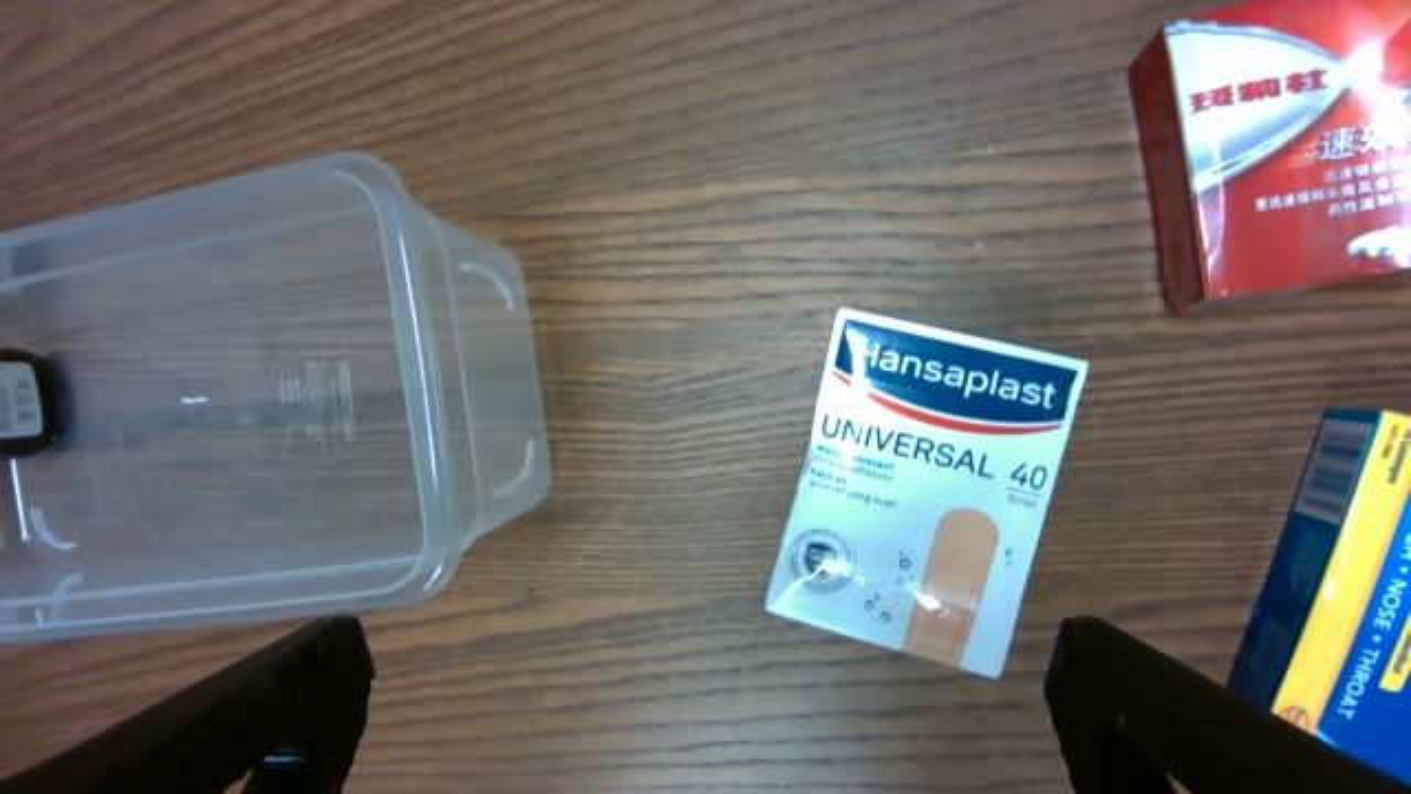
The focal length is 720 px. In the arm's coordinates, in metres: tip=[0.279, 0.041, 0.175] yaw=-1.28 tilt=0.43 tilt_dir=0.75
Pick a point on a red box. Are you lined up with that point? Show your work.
Red box: pixel (1271, 80)
Where the gripper would land: (798, 464)
Gap right in the image ≈ 0.141 m
Gap up in the image ≈ 0.125 m
Image right, in the arm's axes = (cos(yaw), sin(yaw)) = (cos(-1.28), sin(-1.28)) = (0.287, -0.958)
Image up, in the arm's axes = (-sin(yaw), cos(yaw)) = (0.958, 0.287)
Move = gap right · image right + gap up · image up = 0.141 · (0.287, -0.958) + 0.125 · (0.958, 0.287) = (0.160, -0.099) m
Target = tip + move = (0.279, 0.041) + (0.160, -0.099) = (0.439, -0.058) m
Length of the move = √(0.160² + (-0.099)²) = 0.188 m
Lined up (within 0.02 m)? 0.188 ≥ 0.02, so no
